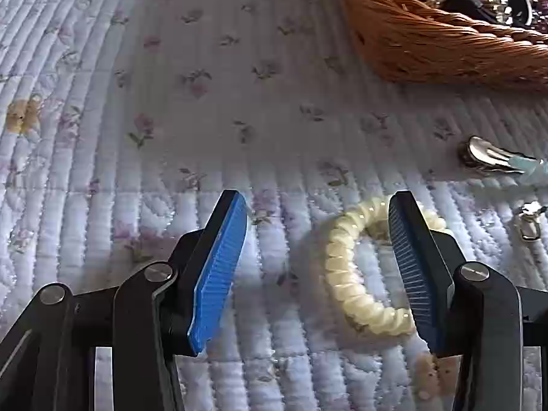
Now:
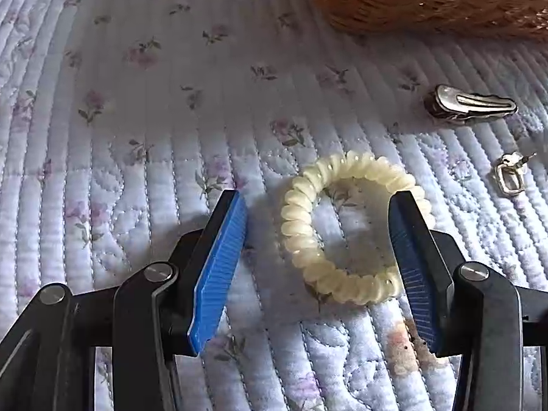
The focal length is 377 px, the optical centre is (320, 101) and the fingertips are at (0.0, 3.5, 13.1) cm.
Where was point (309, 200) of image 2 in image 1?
[352, 238]
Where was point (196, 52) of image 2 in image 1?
[245, 86]
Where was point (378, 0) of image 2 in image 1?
[424, 55]
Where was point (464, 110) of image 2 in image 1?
[492, 162]
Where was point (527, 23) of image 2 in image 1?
out of view
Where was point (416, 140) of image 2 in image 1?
[448, 188]
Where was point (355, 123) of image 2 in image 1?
[395, 168]
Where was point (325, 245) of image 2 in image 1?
[365, 280]
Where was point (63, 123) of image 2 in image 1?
[112, 143]
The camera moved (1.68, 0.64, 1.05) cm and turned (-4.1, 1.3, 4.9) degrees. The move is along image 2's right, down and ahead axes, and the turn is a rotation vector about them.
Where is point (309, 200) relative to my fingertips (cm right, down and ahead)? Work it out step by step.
Match in image 1: (352, 238)
Lens distortion: small
Without the rotation = (352, 238) rotated by (4.1, -1.3, -4.9) degrees = (353, 205)
Shift in x = 353 - 309 = 44 px
Pixels from centre = 353 - 320 = 33 px
Depth = (focal length * move right - pixels from centre * move ahead) / shift = (377 * 1.68 - 33 * 1.05) / 44 = (633.36 - 34.65) / 44 = 598.71 / 44 = 13.6 cm
Right of the camera = (x - centre x) * depth / focal length = (309 - 320) * 13.6 / 377 = -0.4 cm
Down from the camera = (y - centre y) * depth / focal length = (200 - 101) * 13.6 / 377 = 3.6 cm
Offset = (right, down, depth) - fingertips = (-0.4, 3.6, 13.6) - (0.0, 3.5, 13.1) = (-0.4, 0.1, 0.5) cm
Would closing now pinch that exact spot? yes
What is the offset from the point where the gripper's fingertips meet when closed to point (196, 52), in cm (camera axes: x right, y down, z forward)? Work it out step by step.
Match in image 1: (245, 86)
Lens distortion: too large to triangulate
Depth by eye ≈ 16.6 cm
Right of the camera ≈ -5.7 cm
Down from the camera ≈ -2.3 cm
Offset = (right, down, depth) - fingertips = (-5.7, -2.3, 16.6) - (0.0, 3.5, 13.1) = (-5.7, -5.8, 3.5) cm
Would closing now pinch that exact spot? no
